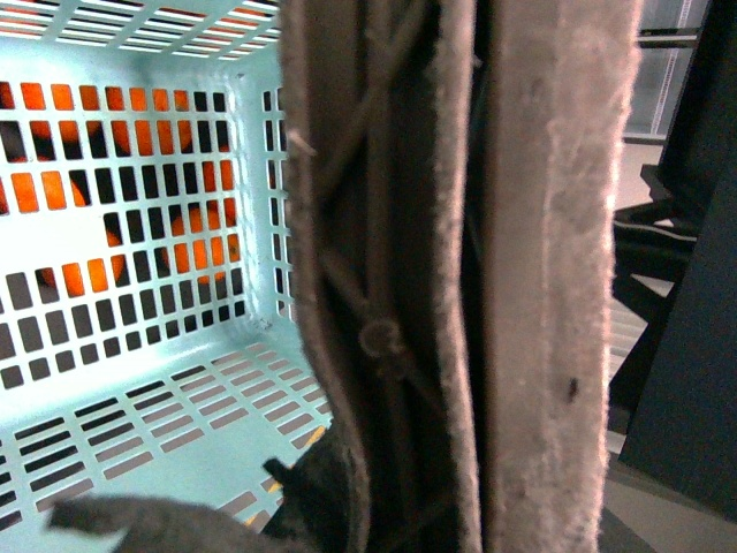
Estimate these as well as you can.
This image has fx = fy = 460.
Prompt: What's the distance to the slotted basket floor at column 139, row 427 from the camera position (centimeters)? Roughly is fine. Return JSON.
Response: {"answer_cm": 27}

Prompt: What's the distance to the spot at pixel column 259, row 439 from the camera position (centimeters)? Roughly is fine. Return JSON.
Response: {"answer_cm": 26}

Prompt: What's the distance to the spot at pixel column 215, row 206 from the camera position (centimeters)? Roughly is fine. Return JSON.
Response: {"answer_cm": 33}

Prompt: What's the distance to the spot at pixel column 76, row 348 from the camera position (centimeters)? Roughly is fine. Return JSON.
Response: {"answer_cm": 29}

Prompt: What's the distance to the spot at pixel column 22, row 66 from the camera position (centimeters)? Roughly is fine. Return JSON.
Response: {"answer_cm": 23}

